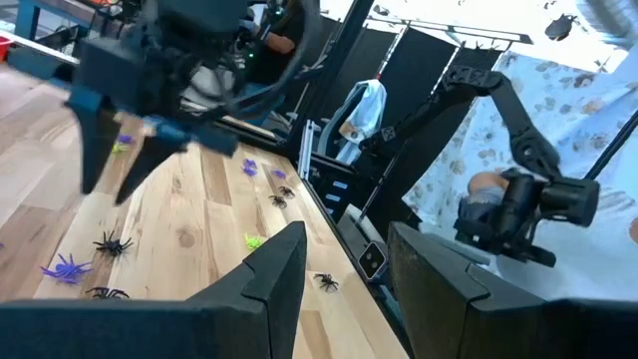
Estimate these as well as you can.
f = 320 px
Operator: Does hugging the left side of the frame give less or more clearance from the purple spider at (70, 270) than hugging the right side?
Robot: Less
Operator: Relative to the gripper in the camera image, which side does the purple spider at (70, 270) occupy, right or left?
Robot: Left
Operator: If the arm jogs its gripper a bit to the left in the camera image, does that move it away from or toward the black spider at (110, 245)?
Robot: Toward
